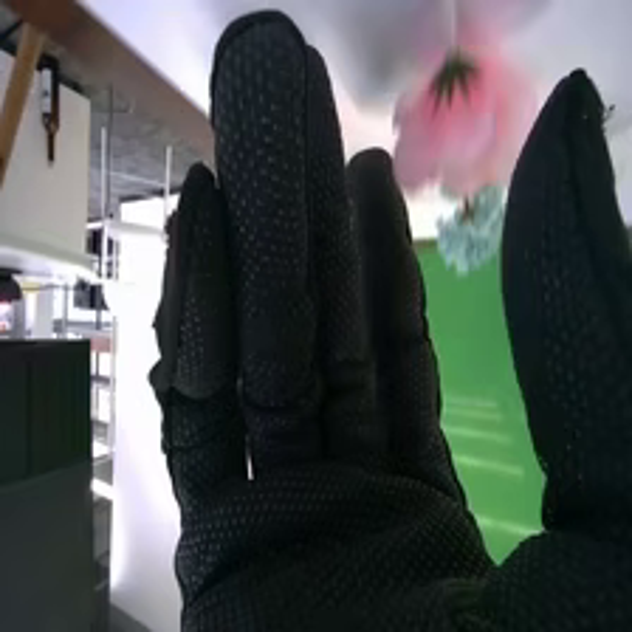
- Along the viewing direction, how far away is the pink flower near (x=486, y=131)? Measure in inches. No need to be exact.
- Somewhere near 4 in.
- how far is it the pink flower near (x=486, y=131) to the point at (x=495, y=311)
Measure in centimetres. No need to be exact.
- Around 114 cm, point to point.
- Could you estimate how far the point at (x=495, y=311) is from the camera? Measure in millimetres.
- Estimated at 1101 mm.
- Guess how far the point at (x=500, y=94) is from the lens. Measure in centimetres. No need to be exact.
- It's 10 cm away.
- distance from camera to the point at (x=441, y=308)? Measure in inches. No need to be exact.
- Roughly 46 in from the viewpoint.
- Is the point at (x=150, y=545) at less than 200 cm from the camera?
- Nope.
